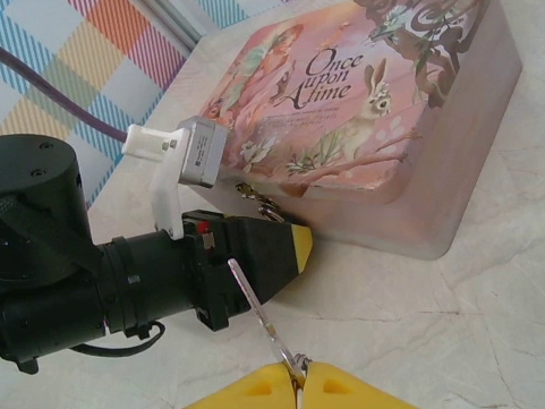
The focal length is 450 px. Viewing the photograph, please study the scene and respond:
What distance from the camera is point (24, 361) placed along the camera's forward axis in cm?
24.6

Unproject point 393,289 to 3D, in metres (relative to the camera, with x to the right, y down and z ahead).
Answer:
(0.080, 0.056, 0.287)

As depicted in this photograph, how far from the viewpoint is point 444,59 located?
0.818ft

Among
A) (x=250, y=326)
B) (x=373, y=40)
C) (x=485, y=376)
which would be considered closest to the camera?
(x=485, y=376)

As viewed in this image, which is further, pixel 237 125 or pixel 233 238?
pixel 237 125

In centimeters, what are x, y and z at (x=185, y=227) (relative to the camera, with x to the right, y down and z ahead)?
(-5.4, 1.4, 28.1)

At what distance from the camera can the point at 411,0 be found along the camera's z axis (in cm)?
30.1

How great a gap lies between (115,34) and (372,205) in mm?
730

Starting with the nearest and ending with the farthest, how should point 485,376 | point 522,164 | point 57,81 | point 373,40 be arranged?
point 485,376
point 522,164
point 373,40
point 57,81

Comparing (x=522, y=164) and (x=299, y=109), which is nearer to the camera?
(x=522, y=164)

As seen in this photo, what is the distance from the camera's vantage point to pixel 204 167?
0.287 metres

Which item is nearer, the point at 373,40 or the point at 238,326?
the point at 373,40

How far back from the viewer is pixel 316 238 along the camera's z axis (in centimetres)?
35.8

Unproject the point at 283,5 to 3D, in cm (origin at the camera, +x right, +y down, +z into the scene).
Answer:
(1.8, -30.4, 68.9)

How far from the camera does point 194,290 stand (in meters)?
0.278

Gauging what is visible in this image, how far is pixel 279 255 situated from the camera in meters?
0.297

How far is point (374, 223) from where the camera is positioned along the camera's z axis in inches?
10.63

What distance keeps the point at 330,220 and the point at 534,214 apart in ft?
0.406

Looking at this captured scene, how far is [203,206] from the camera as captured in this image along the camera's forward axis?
1.617ft

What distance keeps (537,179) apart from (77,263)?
0.269 metres

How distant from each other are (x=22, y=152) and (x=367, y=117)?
0.608 feet

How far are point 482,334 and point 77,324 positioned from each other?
22.2 cm

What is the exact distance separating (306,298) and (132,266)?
13.2cm
